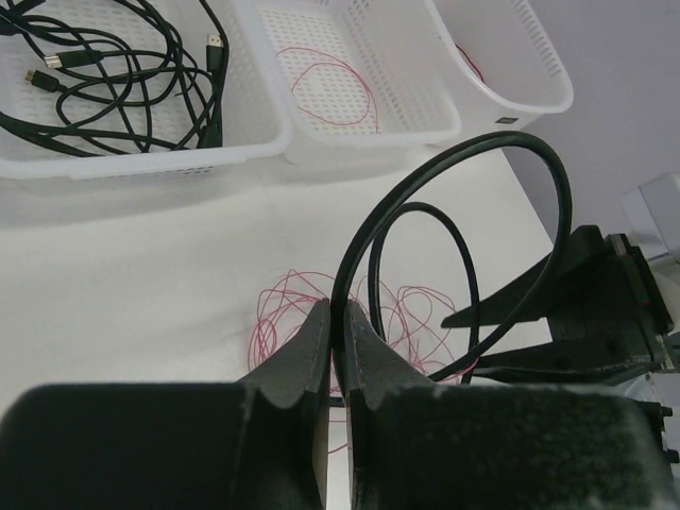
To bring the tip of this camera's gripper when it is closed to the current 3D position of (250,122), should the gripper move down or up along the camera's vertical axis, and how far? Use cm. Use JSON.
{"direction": "up", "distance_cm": 17.2}

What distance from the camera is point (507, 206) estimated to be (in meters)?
0.720

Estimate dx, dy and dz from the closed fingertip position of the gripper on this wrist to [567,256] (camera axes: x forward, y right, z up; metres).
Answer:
(0.091, 0.141, 0.022)

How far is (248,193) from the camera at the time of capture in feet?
1.628

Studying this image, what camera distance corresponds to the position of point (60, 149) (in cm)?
36.4

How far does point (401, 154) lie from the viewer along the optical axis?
64.3 centimetres

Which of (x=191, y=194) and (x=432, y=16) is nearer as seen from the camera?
(x=191, y=194)

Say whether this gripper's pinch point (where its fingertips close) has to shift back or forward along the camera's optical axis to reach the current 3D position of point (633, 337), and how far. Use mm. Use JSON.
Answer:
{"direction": "forward", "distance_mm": 56}

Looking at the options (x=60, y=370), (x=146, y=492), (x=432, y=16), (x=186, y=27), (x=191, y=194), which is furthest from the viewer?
(x=432, y=16)

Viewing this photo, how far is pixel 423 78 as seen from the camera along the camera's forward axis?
59.1 centimetres

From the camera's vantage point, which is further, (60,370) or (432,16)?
(432,16)

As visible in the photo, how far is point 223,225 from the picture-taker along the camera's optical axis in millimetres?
467

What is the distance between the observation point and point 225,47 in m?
0.461

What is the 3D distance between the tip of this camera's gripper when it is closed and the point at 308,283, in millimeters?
340

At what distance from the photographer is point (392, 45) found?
62.2 centimetres

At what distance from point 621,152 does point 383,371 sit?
797 mm

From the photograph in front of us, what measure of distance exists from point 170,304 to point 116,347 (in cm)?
6.1

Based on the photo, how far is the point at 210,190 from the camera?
1.562 ft

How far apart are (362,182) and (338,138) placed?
0.148 meters

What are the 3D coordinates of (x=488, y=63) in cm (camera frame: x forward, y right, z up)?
(80.0, 30.9, 39.5)

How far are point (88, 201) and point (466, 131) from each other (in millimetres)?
527

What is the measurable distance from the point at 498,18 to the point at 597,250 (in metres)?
0.728

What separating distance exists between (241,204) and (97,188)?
147 millimetres

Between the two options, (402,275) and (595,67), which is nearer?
(402,275)

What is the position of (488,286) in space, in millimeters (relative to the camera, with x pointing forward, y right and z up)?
(623, 237, -32)

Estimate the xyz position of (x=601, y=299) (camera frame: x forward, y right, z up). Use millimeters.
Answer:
(233, 155, -19)

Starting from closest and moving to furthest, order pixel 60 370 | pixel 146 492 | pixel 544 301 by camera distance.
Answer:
pixel 146 492
pixel 544 301
pixel 60 370
